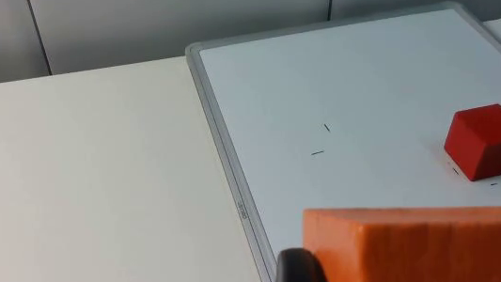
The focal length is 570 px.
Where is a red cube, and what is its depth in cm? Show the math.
Pixel: (484, 136)
Edges: (477, 108), (490, 176)
Size in pixels = sqrt((490 - 477)^2 + (176 - 108)^2) = 69 px
Real size ≈ 6.7 cm
Depth = focal length * real size / size in pixels = 570 * 6.7 / 69 = 55.3 cm
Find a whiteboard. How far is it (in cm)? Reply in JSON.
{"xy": [331, 116], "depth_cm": 65.8}
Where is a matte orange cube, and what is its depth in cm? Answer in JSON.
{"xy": [419, 273], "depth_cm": 9.3}
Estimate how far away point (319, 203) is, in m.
0.560
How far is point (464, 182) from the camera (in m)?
0.573
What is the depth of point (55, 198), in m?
0.590
